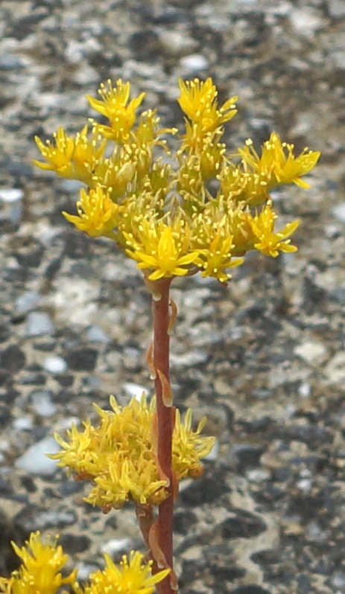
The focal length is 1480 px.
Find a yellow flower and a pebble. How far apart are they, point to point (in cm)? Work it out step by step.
Yellow flower: pixel (129, 455), depth: about 25.2 cm
Pebble: pixel (39, 458), depth: about 38.4 cm
Gap across the image: about 3.1 cm
Depth gap = 38.4 - 25.2 = 13.2 cm
Total distance = sqrt(gap across the image^2 + depth gap^2) = sqrt(3.1^2 + 13.2^2) = 13.6 cm
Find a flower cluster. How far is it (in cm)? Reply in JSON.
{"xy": [180, 192], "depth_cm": 23.9}
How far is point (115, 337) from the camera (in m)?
0.427
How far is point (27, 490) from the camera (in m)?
0.376
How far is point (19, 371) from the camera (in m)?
0.411
